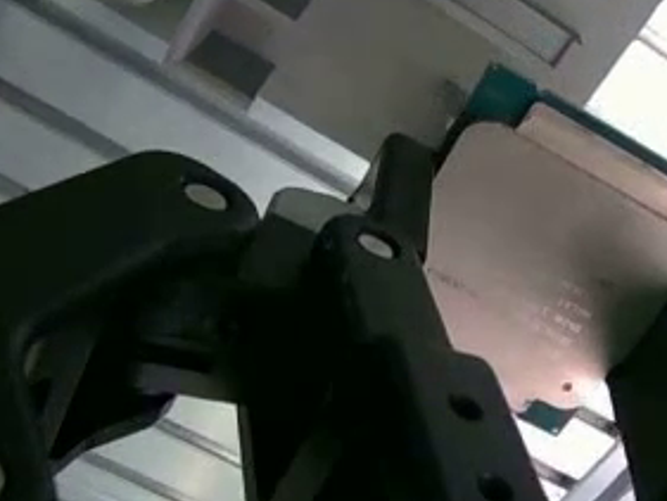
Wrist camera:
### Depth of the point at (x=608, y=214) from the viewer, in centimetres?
13.6 cm

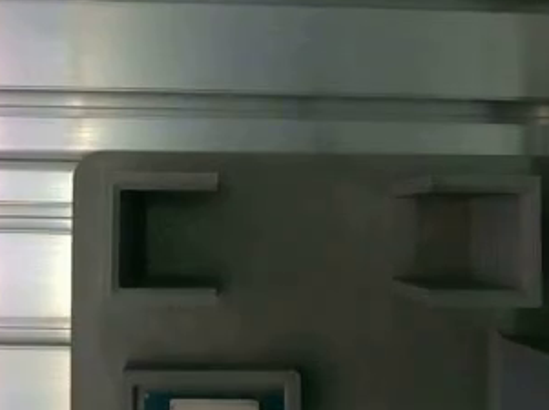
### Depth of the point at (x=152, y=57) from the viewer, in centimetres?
24.6 cm

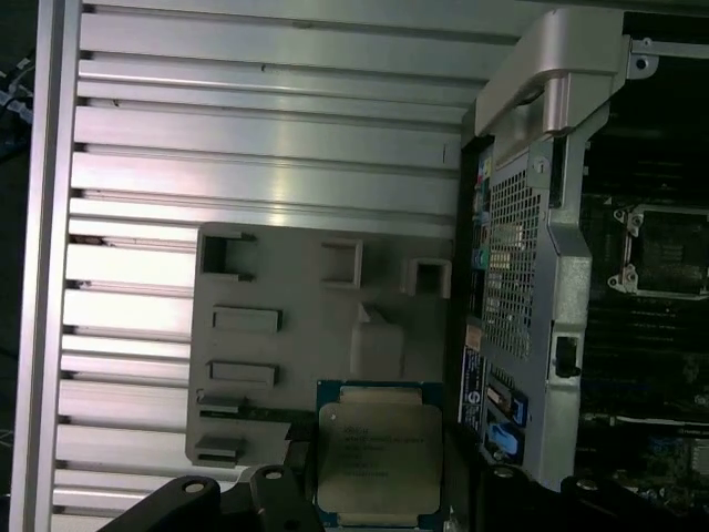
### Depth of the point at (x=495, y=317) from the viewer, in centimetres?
29.4 cm

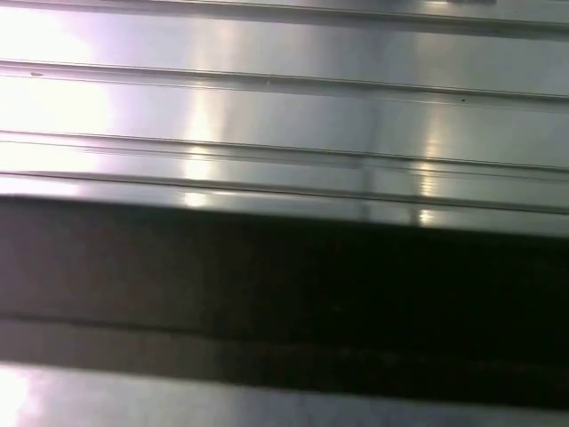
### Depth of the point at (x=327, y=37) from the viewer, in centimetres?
19.8 cm

